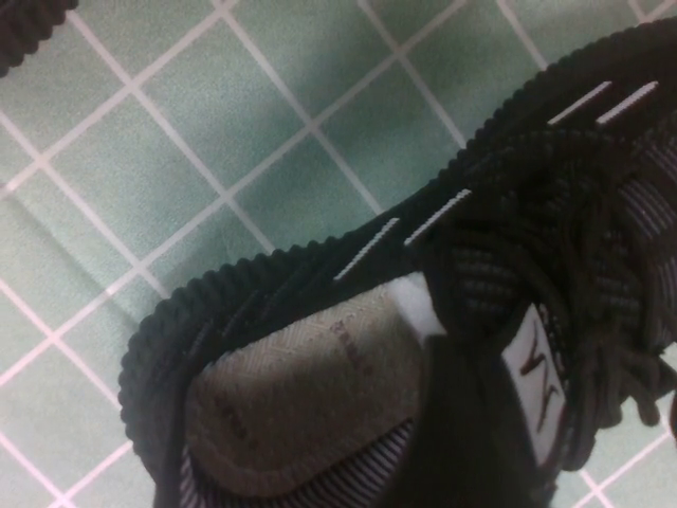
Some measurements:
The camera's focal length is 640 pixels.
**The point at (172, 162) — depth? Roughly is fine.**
22 centimetres

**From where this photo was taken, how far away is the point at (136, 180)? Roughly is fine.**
22 centimetres

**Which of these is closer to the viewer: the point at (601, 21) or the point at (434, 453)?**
the point at (434, 453)

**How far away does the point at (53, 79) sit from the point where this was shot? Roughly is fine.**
21 centimetres

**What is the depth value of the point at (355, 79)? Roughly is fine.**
22 centimetres

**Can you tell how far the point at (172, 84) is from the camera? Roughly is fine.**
22 centimetres

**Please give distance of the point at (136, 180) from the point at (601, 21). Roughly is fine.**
17 centimetres

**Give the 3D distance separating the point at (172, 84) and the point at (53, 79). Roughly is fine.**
4 centimetres

